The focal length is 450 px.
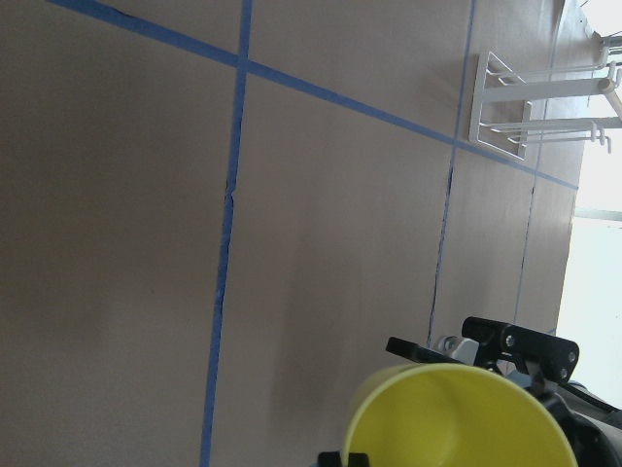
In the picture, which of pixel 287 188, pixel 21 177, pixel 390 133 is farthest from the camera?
pixel 390 133

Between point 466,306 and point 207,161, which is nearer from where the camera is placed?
point 207,161

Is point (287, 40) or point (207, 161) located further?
point (287, 40)

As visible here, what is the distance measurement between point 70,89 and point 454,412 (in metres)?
0.283

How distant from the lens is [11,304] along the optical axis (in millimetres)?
258

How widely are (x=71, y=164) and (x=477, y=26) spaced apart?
1.965ft

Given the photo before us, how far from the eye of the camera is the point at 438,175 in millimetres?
625

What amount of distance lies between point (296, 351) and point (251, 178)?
0.182 metres

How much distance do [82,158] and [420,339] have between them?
1.692 feet

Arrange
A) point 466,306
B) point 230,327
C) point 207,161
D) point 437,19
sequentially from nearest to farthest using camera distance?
point 207,161
point 230,327
point 437,19
point 466,306

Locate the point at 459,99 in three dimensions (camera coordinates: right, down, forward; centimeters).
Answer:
(20.9, -19.3, 63.9)

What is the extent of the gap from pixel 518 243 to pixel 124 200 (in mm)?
829

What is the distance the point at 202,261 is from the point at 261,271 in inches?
2.54

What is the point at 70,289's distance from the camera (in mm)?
281

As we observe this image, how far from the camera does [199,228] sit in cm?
34.6

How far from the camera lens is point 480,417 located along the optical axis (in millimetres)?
229

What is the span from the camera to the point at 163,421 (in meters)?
0.345

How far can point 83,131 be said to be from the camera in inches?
10.80

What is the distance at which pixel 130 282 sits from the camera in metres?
0.310

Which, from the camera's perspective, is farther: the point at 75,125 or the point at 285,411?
the point at 285,411

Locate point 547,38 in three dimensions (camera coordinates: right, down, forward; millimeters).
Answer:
(466, -390, 888)

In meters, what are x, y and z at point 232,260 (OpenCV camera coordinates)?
(-0.065, 0.020, 0.374)

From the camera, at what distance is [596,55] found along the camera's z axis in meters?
1.205
